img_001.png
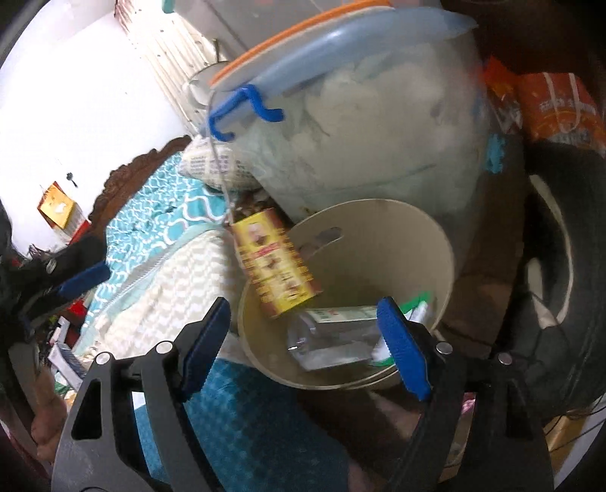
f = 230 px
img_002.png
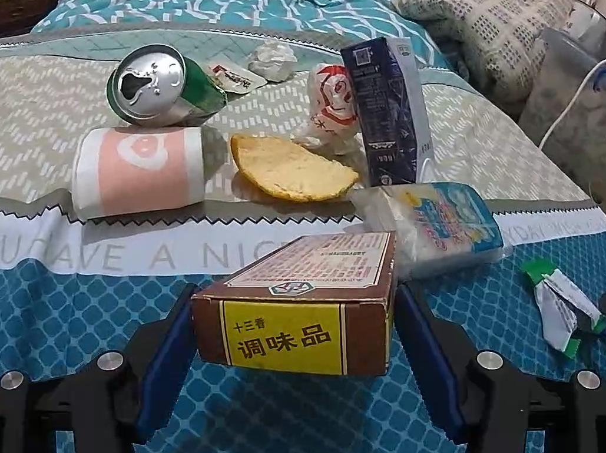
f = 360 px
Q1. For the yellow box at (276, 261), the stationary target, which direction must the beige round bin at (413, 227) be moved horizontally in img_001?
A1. Left

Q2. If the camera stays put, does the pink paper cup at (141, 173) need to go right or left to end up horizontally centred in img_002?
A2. Right

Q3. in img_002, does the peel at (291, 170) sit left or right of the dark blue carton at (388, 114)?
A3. Left

